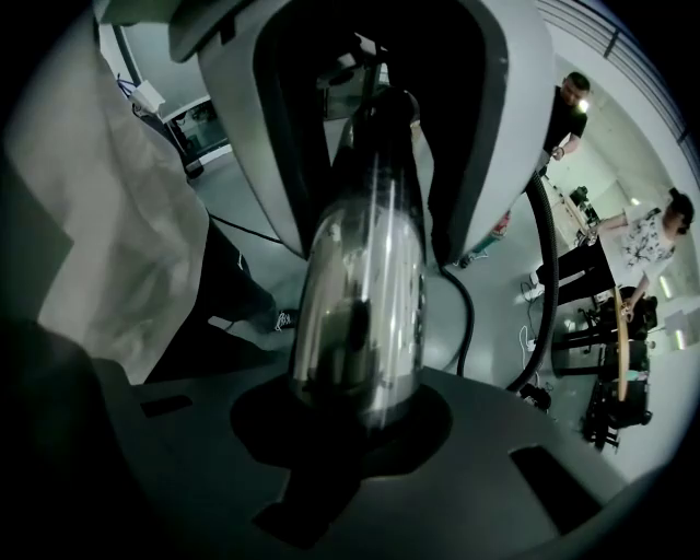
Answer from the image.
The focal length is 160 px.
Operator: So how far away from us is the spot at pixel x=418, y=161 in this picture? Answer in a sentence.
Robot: It's about 64.8 in away.
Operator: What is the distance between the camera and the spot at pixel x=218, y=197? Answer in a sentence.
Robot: That's 46.2 in.
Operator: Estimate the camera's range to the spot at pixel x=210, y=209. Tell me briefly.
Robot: 44.2 in.
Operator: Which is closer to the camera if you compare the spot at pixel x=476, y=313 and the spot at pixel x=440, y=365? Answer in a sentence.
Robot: That would be the spot at pixel x=440, y=365.
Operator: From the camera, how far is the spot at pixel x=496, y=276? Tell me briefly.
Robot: About 44.1 in.
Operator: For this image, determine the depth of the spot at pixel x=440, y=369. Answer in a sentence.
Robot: I'd say 32.9 in.
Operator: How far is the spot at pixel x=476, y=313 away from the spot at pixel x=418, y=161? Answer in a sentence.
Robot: I'd say 68.9 in.
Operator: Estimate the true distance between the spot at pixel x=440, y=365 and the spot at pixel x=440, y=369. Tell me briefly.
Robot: Close to 0.8 in.
